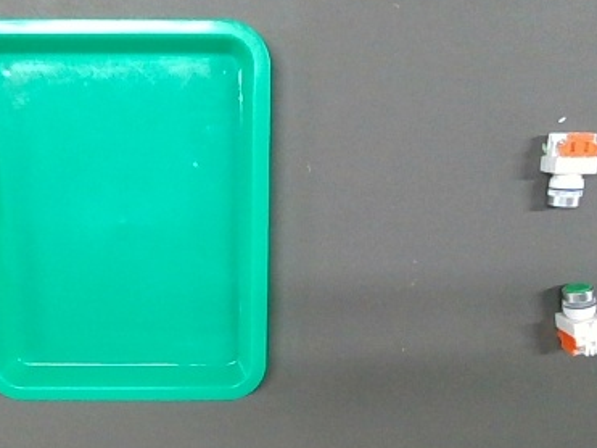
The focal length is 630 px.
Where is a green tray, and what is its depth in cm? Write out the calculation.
Location: (111, 205)
Endpoints: (109, 20), (109, 400)
Size in pixels = 400 - 20 = 380 px
Real size ~ 33.3 cm
Depth = focal length * real size / size in pixels = 630 * 33.3 / 380 = 55.2 cm
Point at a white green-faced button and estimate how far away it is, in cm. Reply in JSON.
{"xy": [580, 318], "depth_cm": 56.5}
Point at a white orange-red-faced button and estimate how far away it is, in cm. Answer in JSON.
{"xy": [568, 165], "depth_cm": 53.1}
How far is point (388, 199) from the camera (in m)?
0.56
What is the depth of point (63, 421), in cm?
62.1
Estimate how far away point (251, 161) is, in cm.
52.6
